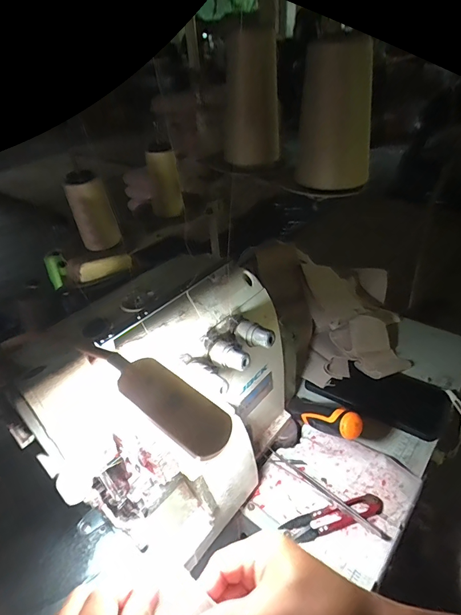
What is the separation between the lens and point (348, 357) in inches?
20.91

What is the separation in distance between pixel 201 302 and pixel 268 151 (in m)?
0.326

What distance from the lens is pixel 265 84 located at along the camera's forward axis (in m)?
0.508

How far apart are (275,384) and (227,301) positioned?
0.141 metres

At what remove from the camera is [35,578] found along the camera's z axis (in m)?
0.272

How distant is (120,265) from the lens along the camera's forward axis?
391 mm

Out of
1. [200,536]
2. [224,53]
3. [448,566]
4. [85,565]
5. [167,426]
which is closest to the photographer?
[167,426]

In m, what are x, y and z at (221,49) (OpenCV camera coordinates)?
(-0.013, -0.349, 0.513)

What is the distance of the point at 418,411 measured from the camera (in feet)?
1.550

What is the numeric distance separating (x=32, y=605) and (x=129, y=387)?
6.81 inches

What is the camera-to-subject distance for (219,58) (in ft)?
1.711

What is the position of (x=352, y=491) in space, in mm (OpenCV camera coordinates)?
(130, 196, 405)

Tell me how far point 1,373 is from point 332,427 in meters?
0.319

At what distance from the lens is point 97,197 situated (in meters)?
0.511

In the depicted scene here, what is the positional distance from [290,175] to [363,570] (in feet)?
1.534

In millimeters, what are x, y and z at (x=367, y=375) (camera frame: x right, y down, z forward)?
(186, 92, 514)

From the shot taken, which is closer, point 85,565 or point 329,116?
point 85,565

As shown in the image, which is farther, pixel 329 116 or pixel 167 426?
pixel 329 116

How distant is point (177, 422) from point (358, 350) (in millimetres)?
368

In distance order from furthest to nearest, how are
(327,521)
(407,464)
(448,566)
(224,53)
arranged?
(448,566), (224,53), (407,464), (327,521)

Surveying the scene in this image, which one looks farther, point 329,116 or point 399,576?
point 399,576

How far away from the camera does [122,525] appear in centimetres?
28.8

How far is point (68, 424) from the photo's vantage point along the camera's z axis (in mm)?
247
